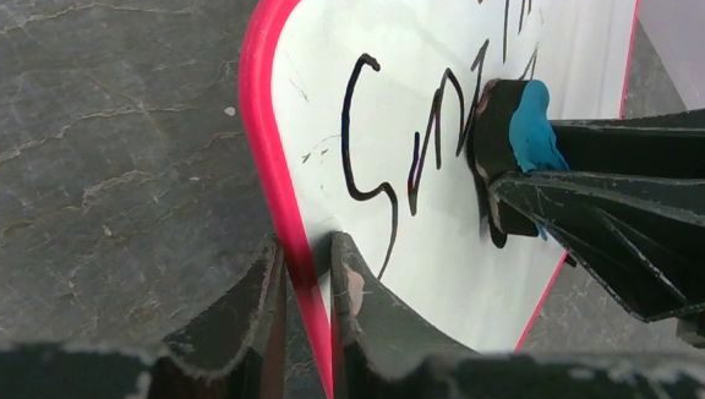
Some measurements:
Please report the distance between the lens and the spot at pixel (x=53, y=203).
26.6 centimetres

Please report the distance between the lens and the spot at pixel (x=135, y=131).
30.1 centimetres

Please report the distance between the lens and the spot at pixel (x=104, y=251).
27.3 centimetres

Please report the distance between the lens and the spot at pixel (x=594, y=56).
34.2 centimetres

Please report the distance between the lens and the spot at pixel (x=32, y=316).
24.7 centimetres

